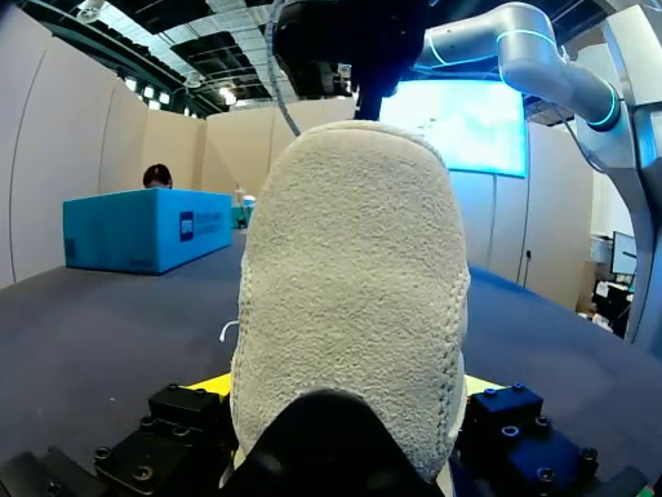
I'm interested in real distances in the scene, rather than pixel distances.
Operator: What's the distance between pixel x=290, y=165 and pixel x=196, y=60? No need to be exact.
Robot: 5.86 m
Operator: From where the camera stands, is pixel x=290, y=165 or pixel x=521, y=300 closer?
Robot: pixel x=290, y=165
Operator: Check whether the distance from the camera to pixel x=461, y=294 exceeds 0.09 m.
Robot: no
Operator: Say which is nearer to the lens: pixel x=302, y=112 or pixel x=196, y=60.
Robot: pixel x=302, y=112
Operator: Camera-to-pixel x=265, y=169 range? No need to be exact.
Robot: 2.45 m
